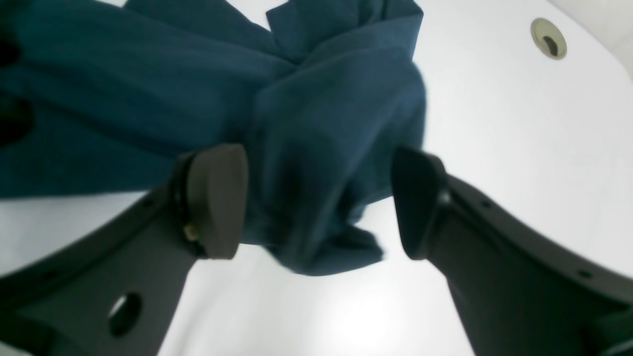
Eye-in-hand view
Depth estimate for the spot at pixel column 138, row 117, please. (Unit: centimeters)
Approx. 17.6 cm
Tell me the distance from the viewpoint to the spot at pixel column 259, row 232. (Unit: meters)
Approx. 0.203 m
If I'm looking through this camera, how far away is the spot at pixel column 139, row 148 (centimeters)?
Approx. 17.9 cm
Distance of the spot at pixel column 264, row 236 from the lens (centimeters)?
Approx. 20.7 cm
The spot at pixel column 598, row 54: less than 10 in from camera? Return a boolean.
False
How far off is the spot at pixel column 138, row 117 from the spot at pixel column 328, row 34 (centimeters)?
Approx. 18.8 cm
